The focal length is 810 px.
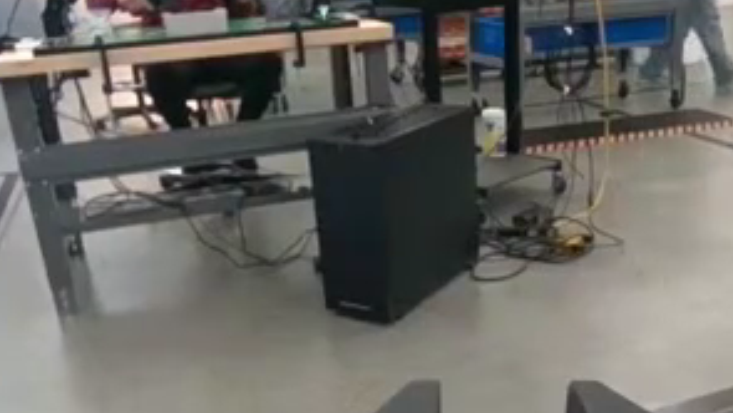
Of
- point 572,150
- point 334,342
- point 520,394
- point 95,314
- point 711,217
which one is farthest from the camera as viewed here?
point 572,150

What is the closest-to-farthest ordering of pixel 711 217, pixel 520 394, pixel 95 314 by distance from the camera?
pixel 520 394, pixel 95 314, pixel 711 217

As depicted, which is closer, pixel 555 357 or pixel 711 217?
pixel 555 357

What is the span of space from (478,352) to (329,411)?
19.67 inches

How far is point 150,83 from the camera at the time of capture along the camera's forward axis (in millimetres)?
3008

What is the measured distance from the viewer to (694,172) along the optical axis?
3761 millimetres

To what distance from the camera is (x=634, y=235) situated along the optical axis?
10.030ft

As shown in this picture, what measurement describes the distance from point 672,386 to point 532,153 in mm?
2132

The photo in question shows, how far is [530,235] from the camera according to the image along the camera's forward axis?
315.5cm

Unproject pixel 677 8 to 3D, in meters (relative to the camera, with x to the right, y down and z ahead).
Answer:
(1.873, -1.184, 4.795)

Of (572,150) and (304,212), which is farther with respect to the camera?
(572,150)

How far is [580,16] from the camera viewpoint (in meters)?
3.801

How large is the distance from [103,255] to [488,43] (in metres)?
1.958

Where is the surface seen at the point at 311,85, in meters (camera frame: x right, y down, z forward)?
(-0.231, -0.527, 3.660)

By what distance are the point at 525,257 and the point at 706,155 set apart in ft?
5.355

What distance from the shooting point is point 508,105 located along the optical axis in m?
3.769

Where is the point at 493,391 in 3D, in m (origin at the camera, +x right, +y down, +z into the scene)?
(0.337, 0.489, 2.074)

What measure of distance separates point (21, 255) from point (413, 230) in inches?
69.58

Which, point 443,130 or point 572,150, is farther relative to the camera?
point 572,150

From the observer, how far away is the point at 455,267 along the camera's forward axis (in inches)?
110.08

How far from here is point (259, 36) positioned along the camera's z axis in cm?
233.6

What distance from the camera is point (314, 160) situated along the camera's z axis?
2445 mm

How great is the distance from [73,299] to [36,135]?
63.3 centimetres
